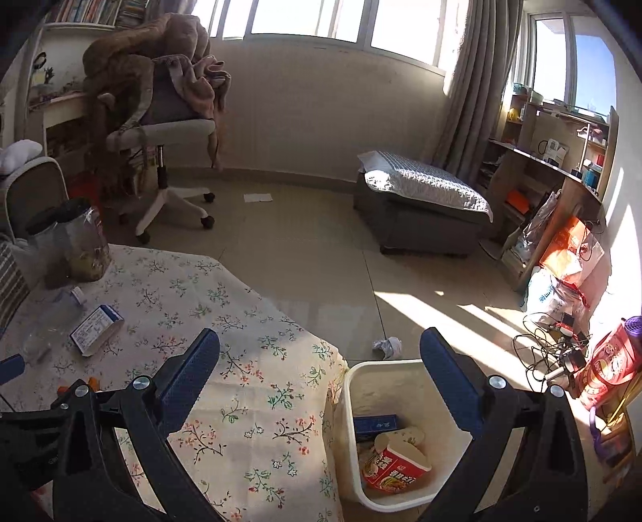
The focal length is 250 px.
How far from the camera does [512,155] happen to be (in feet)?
3.786

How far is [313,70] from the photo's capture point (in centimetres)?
125.4

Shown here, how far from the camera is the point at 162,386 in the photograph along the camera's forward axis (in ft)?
0.205

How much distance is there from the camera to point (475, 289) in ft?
3.278

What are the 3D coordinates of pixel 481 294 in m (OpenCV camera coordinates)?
(0.743, 0.145, 0.973)

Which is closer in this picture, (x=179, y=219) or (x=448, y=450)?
(x=448, y=450)

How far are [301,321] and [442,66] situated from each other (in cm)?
185.8

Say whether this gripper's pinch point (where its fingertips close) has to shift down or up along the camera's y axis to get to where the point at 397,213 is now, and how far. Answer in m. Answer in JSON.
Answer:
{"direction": "up", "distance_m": 0.241}

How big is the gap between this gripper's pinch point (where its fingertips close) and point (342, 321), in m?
0.643

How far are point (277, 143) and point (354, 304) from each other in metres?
1.280

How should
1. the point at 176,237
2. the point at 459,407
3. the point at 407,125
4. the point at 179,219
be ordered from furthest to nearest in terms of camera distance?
the point at 407,125 > the point at 179,219 > the point at 176,237 > the point at 459,407

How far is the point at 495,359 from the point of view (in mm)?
661

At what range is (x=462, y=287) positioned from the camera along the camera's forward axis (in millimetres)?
996

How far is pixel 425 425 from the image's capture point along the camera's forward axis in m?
0.391

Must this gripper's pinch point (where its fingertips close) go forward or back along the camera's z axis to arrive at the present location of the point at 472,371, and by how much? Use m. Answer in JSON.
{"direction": "back", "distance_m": 0.059}

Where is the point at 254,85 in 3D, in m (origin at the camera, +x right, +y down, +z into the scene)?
(-0.443, -1.184, 1.301)

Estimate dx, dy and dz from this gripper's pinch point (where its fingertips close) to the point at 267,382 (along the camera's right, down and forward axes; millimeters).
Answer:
(-68, 113, 151)

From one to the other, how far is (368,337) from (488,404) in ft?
2.240

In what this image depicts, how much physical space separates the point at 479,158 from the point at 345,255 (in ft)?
3.980

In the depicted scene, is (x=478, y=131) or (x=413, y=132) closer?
(x=478, y=131)

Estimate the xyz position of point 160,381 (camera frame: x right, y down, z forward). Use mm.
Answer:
(-56, 41, 65)

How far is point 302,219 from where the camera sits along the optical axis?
128.1 cm

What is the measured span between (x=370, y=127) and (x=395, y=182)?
80.1 cm

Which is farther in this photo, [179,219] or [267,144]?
[267,144]

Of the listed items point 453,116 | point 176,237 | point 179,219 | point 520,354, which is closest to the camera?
point 520,354

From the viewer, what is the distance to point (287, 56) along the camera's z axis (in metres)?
1.186

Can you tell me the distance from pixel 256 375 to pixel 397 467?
282 millimetres
